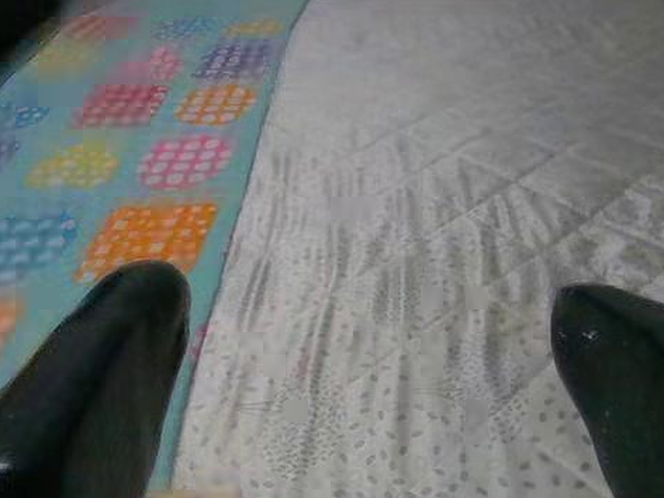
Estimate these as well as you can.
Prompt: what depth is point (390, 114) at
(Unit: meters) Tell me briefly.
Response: Estimated at 0.839 meters.

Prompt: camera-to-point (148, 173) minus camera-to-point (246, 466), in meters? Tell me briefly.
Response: 0.343 meters.

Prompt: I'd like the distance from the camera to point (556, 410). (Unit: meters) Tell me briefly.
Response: 0.435 meters or so.

